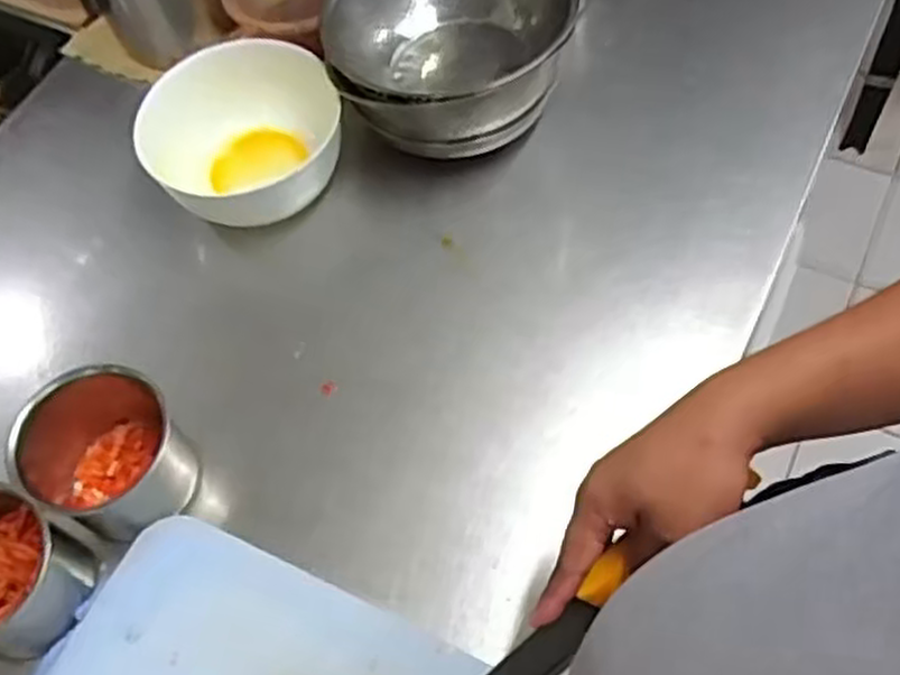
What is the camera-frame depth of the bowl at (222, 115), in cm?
80.0
